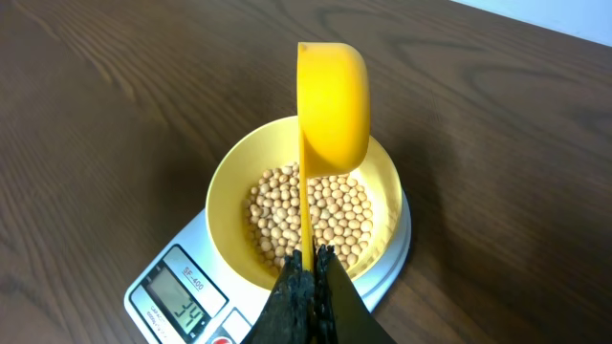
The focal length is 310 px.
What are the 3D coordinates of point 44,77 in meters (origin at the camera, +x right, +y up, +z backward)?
(-0.360, 0.129, -0.428)

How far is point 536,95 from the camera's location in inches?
11.85

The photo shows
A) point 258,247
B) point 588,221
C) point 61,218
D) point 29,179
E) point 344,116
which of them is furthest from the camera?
point 29,179

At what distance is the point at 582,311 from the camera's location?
0.683 ft

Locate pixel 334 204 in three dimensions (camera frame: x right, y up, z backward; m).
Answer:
(0.022, -0.024, -0.222)

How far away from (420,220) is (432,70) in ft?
0.58

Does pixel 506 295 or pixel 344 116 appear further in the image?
pixel 506 295

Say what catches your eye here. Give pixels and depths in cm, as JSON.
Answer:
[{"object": "yellow scoop", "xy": [333, 100], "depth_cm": 12.1}, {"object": "pale yellow bowl", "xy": [222, 192], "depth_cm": 20.7}]

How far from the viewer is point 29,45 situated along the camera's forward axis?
18.69 inches

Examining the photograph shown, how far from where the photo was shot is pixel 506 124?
0.29m

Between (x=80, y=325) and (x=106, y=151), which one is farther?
(x=106, y=151)

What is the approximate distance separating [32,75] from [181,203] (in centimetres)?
34.4

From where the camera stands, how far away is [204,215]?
0.26m

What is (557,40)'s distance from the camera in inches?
13.11

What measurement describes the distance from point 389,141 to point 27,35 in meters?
0.59

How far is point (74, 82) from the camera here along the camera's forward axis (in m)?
0.41

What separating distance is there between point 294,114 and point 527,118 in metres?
0.23

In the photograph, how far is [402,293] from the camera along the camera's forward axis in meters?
0.23
